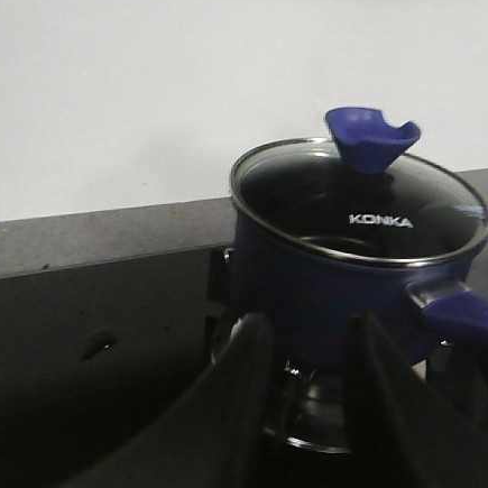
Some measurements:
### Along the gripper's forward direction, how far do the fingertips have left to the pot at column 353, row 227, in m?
about 0.184 m

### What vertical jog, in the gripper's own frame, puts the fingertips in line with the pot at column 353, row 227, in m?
down 0.052 m

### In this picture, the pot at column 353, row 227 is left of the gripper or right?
right

